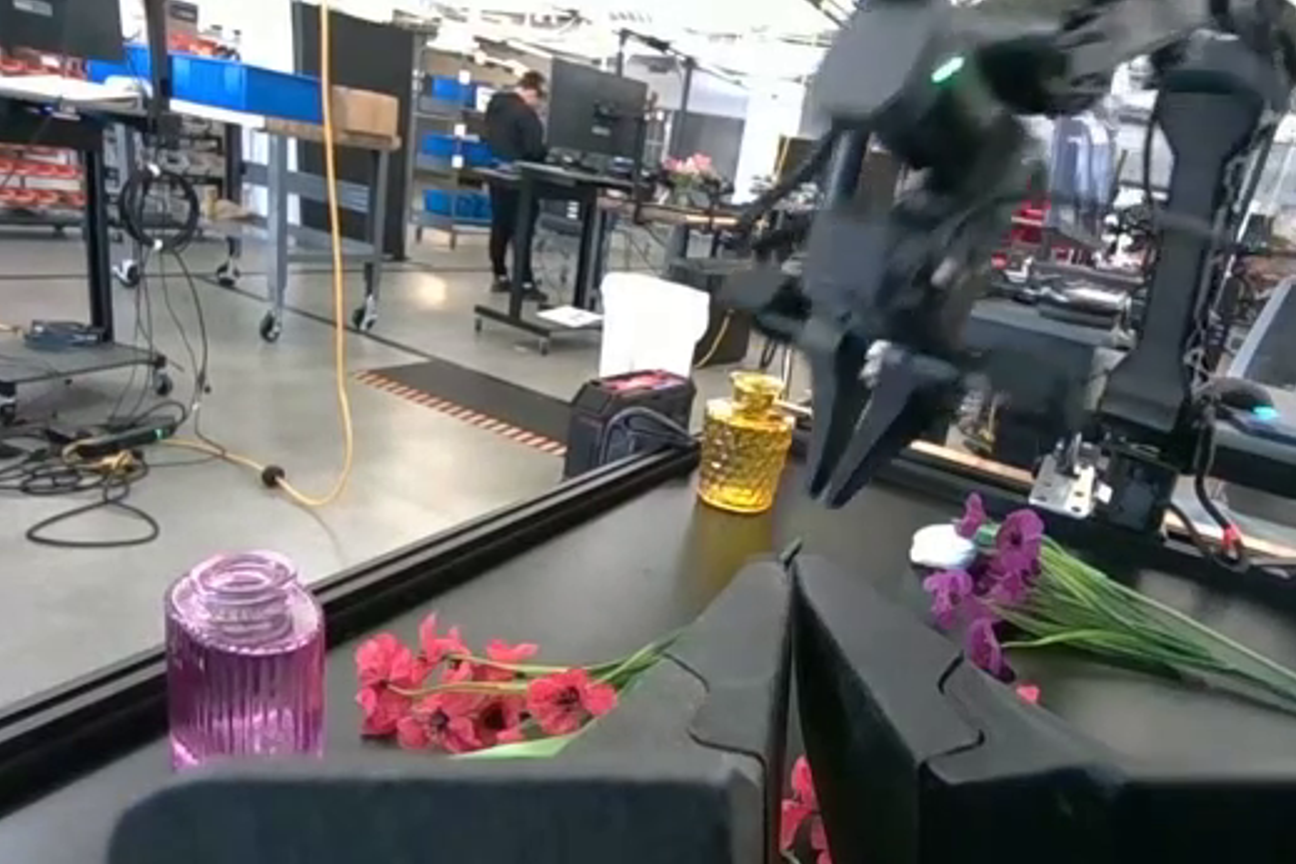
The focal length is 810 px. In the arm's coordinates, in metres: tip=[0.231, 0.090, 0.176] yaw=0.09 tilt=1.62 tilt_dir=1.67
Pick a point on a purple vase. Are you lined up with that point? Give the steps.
Purple vase: pixel (240, 652)
Going straight down, the gripper lands: below the picture
Error right in the picture ≈ -0.155 m
Error up in the picture ≈ 0.142 m
Picture right, in the arm's axes = (cos(yaw), sin(yaw)) = (cos(0.09), sin(0.09)) = (0.996, 0.090)
Picture up, in the arm's axes = (-sin(yaw), cos(yaw)) = (-0.090, 0.996)
Move = error right · picture right + error up · picture up = -0.155 · (0.996, 0.090) + 0.142 · (-0.090, 0.996) = (-0.167, 0.127) m
Target = tip + move = (0.231, 0.090) + (-0.167, 0.127) = (0.064, 0.217) m
Length of the move = √((-0.167)² + 0.127²) = 0.210 m
Lined up (within 0.02 m)? 0.210 ≥ 0.02, so no
